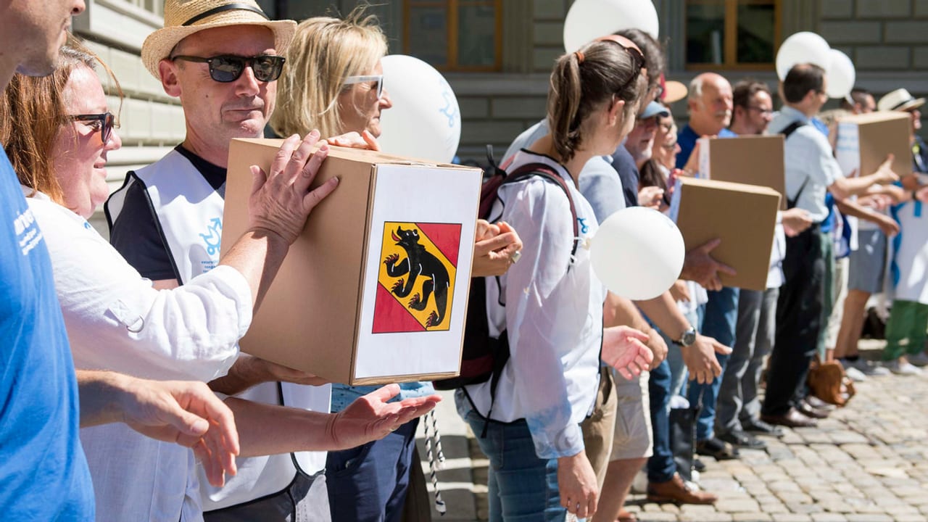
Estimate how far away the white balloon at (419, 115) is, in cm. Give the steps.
Endpoints: (415, 57), (415, 159)
True span ≈ 31.4 cm
Span in pixels = 159 − 57 = 102 px
Focal length ≈ 1080 px
Depth = focal length × true span ÷ span in pixels = 1080 × 31.4 ÷ 102 = 332.5 cm
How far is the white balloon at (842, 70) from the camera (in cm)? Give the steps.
Endpoints: (838, 49), (838, 98)
True span ≈ 37.7 cm
Span in pixels = 98 − 49 = 49 px
Depth = focal length × true span ÷ span in pixels = 1080 × 37.7 ÷ 49 = 830.9 cm
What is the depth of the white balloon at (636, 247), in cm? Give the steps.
Endpoints: (590, 253), (685, 253)
True span ≈ 27.3 cm
Span in pixels = 685 − 590 = 95 px
Depth = focal length × true span ÷ span in pixels = 1080 × 27.3 ÷ 95 = 310.4 cm
